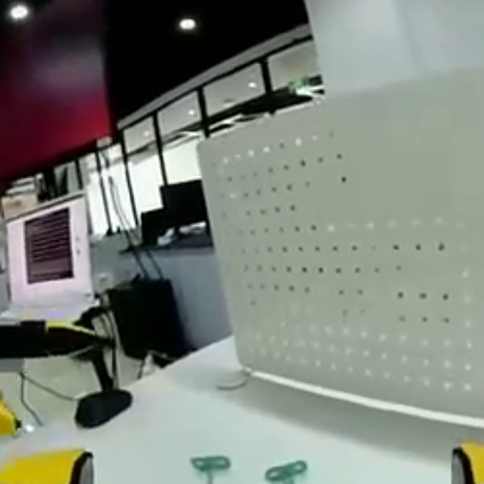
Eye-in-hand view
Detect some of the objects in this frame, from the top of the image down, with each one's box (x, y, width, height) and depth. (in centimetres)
1. black computer monitor: [161, 180, 46, 48]; 299.1 cm
2. laptop: [4, 196, 91, 125]; 84.8 cm
3. black computer monitor: [141, 209, 29, 37]; 296.3 cm

